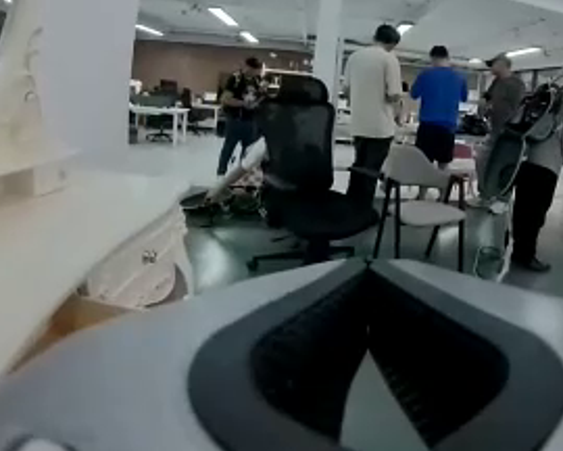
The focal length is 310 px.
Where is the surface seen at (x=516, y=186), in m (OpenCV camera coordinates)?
(1.673, -0.168, 1.890)

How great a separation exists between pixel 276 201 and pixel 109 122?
0.872m

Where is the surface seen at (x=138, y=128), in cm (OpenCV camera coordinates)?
(-271.5, -162.3, 568.4)

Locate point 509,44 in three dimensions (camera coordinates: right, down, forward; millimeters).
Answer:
(3944, -2925, 3840)

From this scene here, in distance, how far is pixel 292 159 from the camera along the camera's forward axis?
181.6 centimetres

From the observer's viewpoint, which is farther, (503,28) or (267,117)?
(503,28)

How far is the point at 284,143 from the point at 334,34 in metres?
1.650

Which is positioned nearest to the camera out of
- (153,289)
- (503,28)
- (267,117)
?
(153,289)

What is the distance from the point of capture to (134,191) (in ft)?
2.951

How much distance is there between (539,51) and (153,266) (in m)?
6.514

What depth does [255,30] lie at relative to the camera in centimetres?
535.0

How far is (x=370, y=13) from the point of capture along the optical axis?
12.258 ft

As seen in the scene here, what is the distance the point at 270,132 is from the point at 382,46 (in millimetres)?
1248

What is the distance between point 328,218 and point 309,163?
0.388 meters

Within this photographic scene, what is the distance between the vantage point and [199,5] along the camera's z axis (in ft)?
14.102

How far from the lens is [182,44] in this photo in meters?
5.406

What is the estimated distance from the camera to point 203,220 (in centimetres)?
278.2

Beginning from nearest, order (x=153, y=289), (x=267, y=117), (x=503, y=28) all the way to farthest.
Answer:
1. (x=153, y=289)
2. (x=267, y=117)
3. (x=503, y=28)

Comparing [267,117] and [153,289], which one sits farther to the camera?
[267,117]

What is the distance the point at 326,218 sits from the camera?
166.6 centimetres

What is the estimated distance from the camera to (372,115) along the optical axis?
216.7 centimetres

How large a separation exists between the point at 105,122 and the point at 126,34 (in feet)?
1.255
